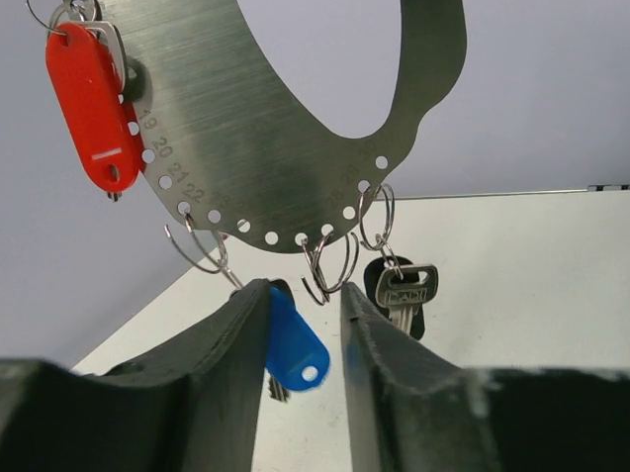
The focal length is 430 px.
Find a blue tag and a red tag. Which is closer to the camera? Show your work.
Blue tag: at (296, 355), depth ≈ 14.5 cm
Red tag: at (78, 58), depth ≈ 12.0 cm
Depths: 12.0 < 14.5
Closer: red tag
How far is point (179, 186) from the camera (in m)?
0.14
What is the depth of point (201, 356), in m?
0.08
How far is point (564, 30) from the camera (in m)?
0.56
